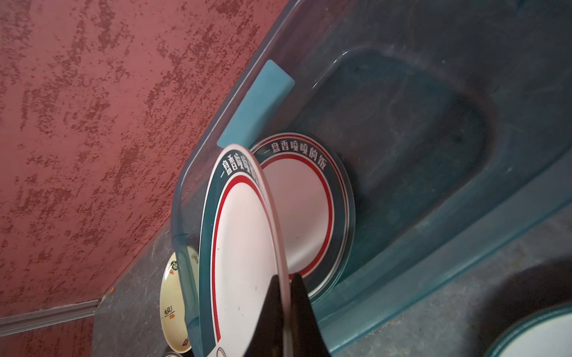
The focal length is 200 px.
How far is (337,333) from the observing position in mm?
121

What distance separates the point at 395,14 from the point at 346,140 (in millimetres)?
141

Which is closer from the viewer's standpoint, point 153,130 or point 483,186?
point 483,186

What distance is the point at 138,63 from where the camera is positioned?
0.803ft

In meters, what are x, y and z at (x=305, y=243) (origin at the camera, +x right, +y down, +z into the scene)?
(0.026, 0.074, 0.226)

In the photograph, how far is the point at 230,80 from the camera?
12.14 inches

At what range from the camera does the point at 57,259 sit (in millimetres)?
455

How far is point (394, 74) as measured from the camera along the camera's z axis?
212 mm

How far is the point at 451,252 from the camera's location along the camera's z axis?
0.097m

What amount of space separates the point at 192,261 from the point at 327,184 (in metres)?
0.185

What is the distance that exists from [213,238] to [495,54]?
29.1 cm

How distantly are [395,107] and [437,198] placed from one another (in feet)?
0.301

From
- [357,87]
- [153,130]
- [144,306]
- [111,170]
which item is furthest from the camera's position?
[144,306]

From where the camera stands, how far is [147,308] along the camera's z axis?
45.1 cm

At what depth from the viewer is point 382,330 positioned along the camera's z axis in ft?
0.584

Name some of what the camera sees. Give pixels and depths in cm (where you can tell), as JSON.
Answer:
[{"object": "matching plate", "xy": [303, 210]}, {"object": "plastic bin", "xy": [433, 247]}, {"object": "teal-rimmed plate", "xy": [244, 241], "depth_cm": 16.1}]

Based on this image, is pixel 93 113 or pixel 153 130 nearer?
pixel 93 113

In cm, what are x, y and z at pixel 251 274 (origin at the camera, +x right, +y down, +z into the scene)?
(-2.2, 6.7, 14.3)
